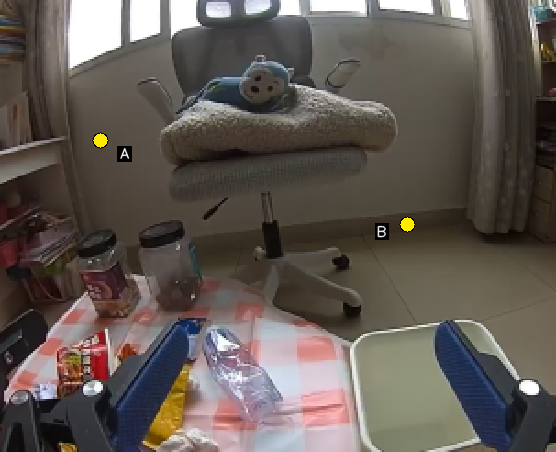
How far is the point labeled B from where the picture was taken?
56.0 in
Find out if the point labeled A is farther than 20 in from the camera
Yes
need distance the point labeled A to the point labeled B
63.2 in
